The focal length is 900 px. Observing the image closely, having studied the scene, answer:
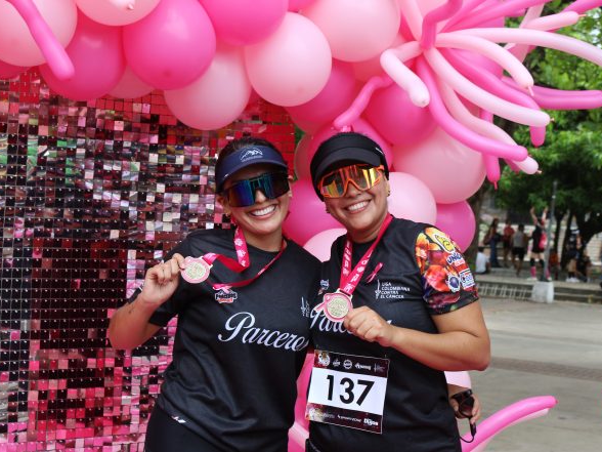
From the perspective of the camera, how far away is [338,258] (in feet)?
8.20

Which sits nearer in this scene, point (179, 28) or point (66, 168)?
point (179, 28)

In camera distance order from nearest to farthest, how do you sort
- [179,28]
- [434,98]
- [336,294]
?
[336,294]
[179,28]
[434,98]

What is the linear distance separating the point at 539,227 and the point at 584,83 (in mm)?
12354

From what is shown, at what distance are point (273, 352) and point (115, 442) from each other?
1680 mm

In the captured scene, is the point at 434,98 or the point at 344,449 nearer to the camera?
the point at 344,449

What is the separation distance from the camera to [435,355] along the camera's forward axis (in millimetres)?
2245

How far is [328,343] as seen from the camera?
2.41 metres

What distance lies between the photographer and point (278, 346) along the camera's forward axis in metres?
2.40

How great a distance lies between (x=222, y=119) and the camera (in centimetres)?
336

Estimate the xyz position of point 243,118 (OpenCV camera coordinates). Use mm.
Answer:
(-256, -476, 3972)

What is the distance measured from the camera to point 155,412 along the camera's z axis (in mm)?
2481

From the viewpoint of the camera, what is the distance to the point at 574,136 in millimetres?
22576

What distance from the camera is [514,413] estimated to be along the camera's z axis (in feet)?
11.8

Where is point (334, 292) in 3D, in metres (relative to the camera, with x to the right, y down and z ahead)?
(0.09, 0.17, 2.32)

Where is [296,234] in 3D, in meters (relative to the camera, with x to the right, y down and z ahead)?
(-0.02, 0.03, 3.70)

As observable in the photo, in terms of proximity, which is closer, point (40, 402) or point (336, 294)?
point (336, 294)

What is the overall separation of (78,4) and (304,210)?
4.09 ft

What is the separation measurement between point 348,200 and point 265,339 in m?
0.43

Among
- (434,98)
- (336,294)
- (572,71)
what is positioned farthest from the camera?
(572,71)

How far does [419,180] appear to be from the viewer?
369 cm

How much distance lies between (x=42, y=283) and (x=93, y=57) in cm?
107

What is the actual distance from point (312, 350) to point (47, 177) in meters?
1.57
